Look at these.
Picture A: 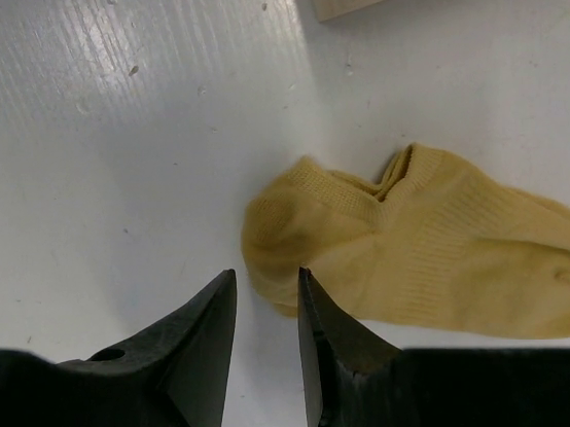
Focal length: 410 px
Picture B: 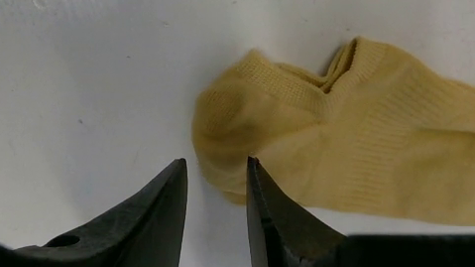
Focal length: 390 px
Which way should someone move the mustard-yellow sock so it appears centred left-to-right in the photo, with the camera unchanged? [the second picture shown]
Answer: Left
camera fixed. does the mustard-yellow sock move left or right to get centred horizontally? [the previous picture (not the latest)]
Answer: Left
